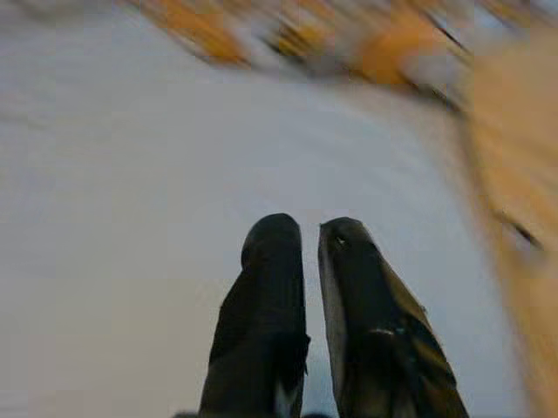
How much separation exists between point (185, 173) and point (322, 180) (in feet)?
0.446

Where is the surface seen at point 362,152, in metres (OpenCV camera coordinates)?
(0.080, -0.057, 0.362)

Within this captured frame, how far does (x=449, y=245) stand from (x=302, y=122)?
0.721ft

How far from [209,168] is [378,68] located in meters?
0.259

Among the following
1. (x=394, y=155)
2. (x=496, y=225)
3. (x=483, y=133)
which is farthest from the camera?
(x=394, y=155)

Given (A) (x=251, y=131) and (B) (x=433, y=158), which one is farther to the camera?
(A) (x=251, y=131)

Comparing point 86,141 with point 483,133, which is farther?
point 86,141

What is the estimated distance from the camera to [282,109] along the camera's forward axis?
441 mm

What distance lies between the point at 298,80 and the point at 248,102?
0.088m

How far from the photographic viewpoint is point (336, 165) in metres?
0.348

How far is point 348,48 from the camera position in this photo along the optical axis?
461 mm

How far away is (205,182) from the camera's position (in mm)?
343

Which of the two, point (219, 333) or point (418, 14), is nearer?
point (219, 333)

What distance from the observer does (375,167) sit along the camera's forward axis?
1.122 feet

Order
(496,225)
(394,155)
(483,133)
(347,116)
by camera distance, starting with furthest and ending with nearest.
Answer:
(347,116) → (394,155) → (483,133) → (496,225)

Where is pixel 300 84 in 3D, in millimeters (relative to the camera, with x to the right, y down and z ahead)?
(24, -172, 490)

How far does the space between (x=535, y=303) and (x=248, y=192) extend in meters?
0.227

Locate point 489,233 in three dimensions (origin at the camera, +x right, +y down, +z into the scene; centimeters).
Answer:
(15.6, 1.9, 26.9)

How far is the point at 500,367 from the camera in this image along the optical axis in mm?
209

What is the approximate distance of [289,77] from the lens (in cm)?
51.0

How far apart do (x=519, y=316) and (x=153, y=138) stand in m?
0.386

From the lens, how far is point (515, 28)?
1.297 feet

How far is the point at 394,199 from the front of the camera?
0.307 m
